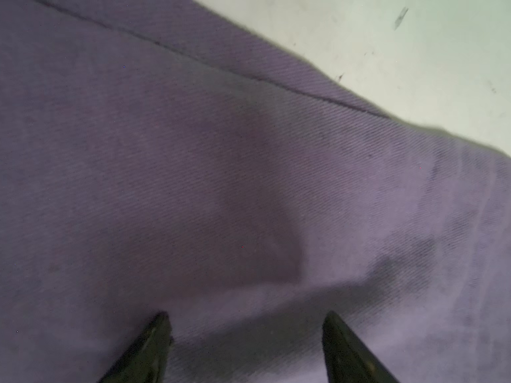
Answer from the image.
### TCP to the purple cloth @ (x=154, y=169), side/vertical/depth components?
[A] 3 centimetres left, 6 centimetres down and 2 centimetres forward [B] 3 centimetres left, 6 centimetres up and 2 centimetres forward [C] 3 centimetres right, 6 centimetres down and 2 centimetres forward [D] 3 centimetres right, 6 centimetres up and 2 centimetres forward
[B]

